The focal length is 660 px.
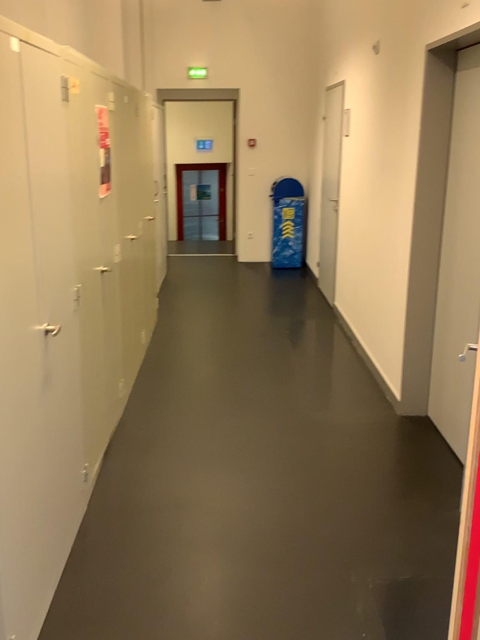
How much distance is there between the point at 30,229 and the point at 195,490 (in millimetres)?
1531

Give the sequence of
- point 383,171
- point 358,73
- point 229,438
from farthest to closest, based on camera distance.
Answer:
point 358,73 > point 383,171 > point 229,438

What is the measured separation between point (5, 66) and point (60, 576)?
5.81 feet

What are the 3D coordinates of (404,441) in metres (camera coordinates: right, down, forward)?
(0.88, 0.65, 3.54)

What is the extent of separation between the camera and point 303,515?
9.32 feet

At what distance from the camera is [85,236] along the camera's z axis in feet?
9.25

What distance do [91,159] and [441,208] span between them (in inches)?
71.1

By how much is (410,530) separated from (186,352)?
2482mm

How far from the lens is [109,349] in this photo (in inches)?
138

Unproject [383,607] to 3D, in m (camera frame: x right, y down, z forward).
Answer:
(0.49, 0.99, 2.31)

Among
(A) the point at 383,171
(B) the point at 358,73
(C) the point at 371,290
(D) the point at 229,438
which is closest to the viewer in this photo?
(D) the point at 229,438

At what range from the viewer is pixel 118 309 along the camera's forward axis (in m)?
3.81

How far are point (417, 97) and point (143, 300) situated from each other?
2492 mm

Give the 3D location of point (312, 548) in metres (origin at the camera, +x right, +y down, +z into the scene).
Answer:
(0.28, 0.90, 2.61)

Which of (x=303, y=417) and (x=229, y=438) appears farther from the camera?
(x=303, y=417)

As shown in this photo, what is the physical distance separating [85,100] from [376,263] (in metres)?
2.25

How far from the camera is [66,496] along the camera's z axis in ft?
8.37

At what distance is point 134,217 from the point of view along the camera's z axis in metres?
4.40

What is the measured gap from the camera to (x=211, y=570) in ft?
8.14

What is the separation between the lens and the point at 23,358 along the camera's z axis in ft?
6.46

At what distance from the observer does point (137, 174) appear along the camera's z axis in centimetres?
454

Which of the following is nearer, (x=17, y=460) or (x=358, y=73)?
(x=17, y=460)

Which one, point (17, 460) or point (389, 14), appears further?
point (389, 14)
